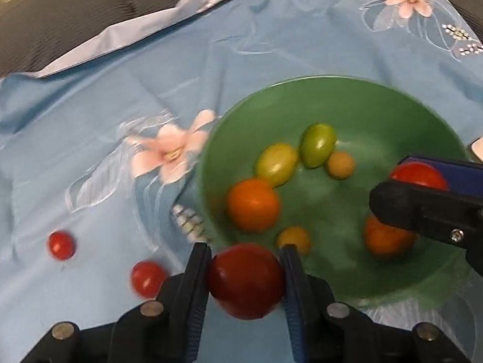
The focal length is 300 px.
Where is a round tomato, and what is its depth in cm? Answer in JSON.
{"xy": [412, 172], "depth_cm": 11.1}
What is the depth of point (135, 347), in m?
0.060
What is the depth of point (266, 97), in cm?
25.8
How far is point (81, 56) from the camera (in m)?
0.427
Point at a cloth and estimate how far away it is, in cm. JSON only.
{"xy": [62, 150], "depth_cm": 34.6}
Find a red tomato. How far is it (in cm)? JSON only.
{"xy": [243, 276], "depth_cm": 9.9}
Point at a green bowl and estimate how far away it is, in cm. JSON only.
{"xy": [379, 123], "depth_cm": 26.4}
